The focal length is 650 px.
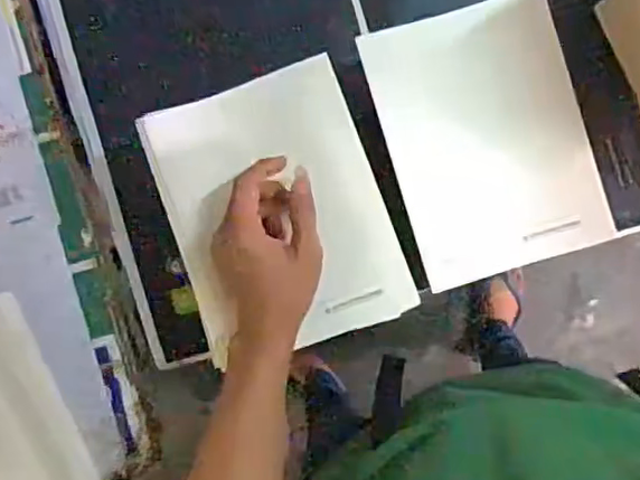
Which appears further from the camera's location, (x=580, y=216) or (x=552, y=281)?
(x=552, y=281)

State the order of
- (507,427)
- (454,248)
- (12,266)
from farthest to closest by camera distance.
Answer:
(12,266) → (454,248) → (507,427)

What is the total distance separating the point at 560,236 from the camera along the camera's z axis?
0.556 m

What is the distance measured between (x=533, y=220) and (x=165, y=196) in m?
0.313

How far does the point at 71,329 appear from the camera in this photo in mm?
664

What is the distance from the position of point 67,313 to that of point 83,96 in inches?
8.75

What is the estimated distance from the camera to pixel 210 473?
0.434 m

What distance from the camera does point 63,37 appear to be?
672 millimetres

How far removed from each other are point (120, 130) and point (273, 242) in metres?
0.271

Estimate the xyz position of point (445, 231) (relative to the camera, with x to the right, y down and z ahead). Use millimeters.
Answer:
(106, -8, 549)

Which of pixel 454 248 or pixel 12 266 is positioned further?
pixel 12 266

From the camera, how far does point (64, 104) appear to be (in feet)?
2.172

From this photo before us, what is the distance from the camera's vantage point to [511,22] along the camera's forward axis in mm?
545

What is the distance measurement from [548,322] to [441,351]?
0.244 metres

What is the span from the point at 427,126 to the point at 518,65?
0.093 meters

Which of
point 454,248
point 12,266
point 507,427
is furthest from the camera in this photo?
point 12,266

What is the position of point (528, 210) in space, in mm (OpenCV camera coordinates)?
(179, -25, 555)

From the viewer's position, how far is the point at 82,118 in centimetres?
66.1

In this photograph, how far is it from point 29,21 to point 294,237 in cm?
38.7

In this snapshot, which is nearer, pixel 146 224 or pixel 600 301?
pixel 146 224

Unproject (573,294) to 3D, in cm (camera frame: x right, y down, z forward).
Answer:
(56.2, 12.1, 143.6)

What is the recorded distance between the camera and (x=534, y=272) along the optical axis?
141.0cm

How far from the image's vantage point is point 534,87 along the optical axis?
0.550 meters
